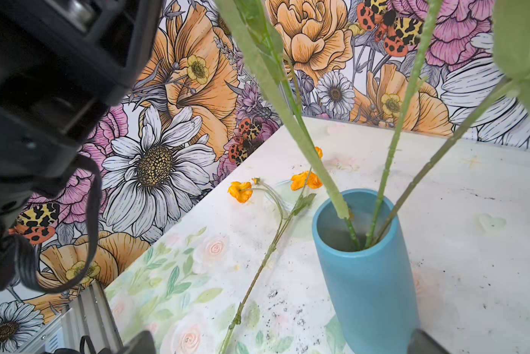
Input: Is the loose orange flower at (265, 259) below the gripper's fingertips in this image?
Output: No
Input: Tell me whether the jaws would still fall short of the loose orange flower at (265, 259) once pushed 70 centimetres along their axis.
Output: No
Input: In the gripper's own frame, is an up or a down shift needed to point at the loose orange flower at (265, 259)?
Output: Down
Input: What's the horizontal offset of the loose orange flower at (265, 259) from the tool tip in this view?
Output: 2.4 centimetres left
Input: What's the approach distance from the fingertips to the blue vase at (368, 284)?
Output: Around 9.5 centimetres
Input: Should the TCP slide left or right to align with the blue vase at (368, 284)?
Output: Right
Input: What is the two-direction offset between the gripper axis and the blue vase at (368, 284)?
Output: 7.4 centimetres right / 6.6 centimetres down
